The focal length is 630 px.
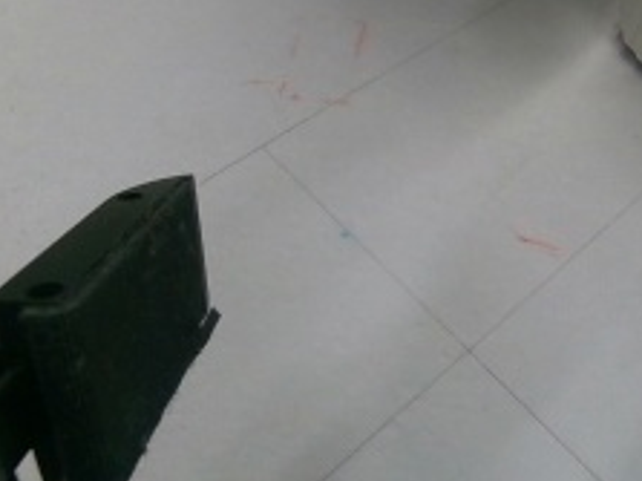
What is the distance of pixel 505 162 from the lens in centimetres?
19.8

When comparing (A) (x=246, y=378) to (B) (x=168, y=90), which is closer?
(A) (x=246, y=378)

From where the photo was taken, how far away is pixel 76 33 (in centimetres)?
23.4

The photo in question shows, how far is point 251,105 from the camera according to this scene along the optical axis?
8.43 inches

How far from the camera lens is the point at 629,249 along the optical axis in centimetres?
17.9

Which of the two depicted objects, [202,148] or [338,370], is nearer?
[338,370]

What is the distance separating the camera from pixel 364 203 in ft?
0.627

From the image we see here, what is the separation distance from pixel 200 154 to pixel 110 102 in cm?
3.8

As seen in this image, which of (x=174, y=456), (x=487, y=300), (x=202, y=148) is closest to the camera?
(x=174, y=456)

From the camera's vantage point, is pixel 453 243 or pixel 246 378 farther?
pixel 453 243

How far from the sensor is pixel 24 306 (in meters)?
0.074

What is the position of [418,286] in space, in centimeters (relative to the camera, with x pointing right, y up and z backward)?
(2.8, -1.3, -17.5)

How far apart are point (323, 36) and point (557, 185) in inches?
3.95

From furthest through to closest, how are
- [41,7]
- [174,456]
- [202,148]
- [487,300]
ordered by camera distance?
[41,7]
[202,148]
[487,300]
[174,456]

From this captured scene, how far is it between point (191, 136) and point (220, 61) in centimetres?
3.5

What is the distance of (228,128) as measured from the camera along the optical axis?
0.209 meters

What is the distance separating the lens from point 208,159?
0.202 m

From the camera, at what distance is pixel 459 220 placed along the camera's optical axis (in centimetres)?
18.7

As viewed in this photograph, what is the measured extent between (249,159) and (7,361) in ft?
0.430

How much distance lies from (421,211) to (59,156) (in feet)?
0.368

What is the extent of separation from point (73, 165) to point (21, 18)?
0.074 metres

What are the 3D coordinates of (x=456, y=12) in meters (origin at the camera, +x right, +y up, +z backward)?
(0.052, 0.086, -0.237)

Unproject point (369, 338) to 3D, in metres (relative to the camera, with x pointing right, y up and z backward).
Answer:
(0.013, -0.026, -0.166)
